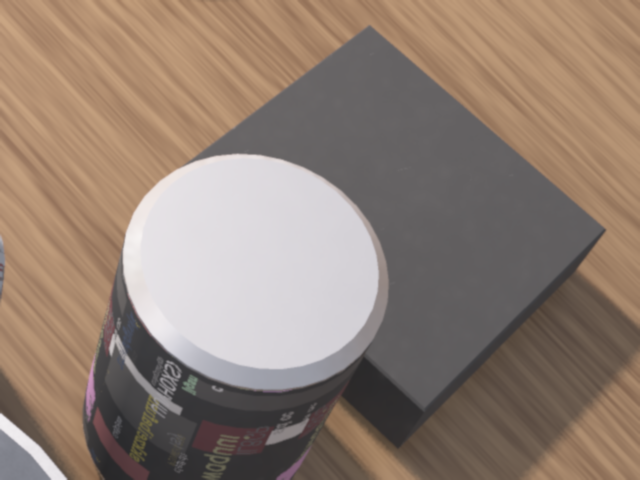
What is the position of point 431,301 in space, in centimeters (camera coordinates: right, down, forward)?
(3.8, 2.1, 51.3)

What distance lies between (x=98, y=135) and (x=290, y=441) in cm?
16.8

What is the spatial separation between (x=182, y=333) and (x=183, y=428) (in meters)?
0.040

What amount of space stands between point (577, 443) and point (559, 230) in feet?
0.247

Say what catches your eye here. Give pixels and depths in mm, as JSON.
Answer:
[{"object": "box", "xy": [427, 218], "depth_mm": 530}]

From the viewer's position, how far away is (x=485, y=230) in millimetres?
533

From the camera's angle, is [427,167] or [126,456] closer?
[126,456]

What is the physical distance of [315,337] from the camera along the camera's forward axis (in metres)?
0.404

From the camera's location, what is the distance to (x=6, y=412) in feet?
1.608

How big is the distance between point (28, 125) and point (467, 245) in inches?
6.44

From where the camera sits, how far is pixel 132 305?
0.401 m

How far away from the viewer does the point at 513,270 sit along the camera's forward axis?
52.7 centimetres

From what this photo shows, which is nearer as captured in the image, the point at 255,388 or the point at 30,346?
the point at 255,388

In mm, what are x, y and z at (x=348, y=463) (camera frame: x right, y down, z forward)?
(10, 75, 510)

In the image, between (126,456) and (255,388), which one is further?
(126,456)

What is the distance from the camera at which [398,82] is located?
1.833 ft

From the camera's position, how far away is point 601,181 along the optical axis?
599mm

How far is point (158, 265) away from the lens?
1.324 ft
